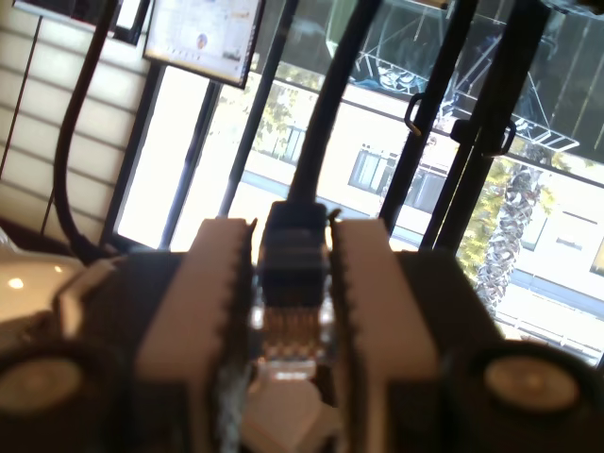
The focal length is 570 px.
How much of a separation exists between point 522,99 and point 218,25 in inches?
63.28

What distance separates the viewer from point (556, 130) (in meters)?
2.872

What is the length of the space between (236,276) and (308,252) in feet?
0.077

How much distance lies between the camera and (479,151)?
96.04 inches

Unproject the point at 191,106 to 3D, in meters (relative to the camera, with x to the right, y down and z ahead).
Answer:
(-0.499, -0.570, 2.646)

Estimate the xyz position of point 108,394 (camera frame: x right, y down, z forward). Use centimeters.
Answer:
(-2.2, 1.9, 6.8)

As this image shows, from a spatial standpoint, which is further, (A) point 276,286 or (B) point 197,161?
(B) point 197,161

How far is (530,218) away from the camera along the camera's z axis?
3171 millimetres

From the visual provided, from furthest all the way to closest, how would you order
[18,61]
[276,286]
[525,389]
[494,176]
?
1. [494,176]
2. [18,61]
3. [276,286]
4. [525,389]

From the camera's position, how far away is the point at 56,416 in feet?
0.212

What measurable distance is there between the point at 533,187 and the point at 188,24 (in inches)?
79.81

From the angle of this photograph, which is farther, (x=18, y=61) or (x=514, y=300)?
(x=514, y=300)

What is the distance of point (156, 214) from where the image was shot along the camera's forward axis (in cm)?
283.8

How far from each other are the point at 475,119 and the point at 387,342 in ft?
8.521

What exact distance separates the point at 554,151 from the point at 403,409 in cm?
316.0

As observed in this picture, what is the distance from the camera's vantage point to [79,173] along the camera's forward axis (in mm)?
2746

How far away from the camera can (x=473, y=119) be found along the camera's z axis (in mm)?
2519

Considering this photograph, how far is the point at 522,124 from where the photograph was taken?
113.86 inches

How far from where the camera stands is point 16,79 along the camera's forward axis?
8.468 feet

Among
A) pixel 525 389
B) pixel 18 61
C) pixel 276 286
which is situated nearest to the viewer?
pixel 525 389

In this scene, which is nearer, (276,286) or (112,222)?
(276,286)

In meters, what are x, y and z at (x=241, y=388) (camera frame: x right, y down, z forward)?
(-0.008, 0.022, 0.079)
